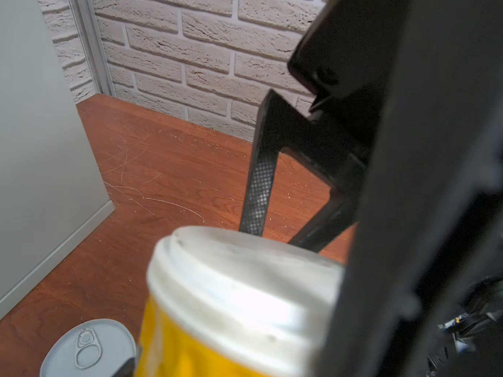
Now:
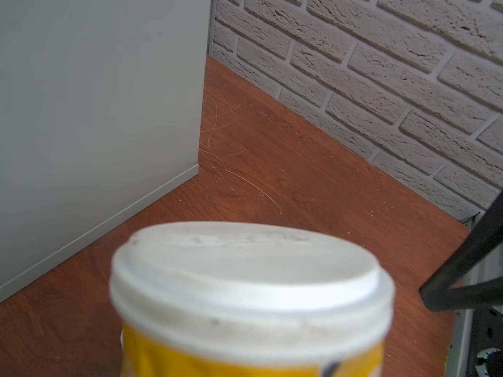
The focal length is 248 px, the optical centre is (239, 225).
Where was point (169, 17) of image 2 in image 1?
[13, 78]
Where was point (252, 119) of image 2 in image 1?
[163, 144]
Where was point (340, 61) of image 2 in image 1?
[227, 72]
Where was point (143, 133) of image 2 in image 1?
[29, 189]
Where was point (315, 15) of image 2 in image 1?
[192, 38]
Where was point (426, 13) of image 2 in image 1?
[277, 17]
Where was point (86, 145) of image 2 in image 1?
out of view
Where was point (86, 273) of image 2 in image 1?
[7, 344]
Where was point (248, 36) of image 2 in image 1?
[142, 70]
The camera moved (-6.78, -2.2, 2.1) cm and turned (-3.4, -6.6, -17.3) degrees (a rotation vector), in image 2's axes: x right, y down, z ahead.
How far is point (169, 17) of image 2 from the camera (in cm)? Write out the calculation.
Match in image 1: (13, 78)
Lens distortion: small, but non-square pixels can throw off triangulation
Depth ~ 20.8 cm
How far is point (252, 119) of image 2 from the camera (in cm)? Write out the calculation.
Match in image 1: (163, 144)
Lens distortion: small, but non-square pixels can throw off triangulation
Depth ~ 50.6 cm
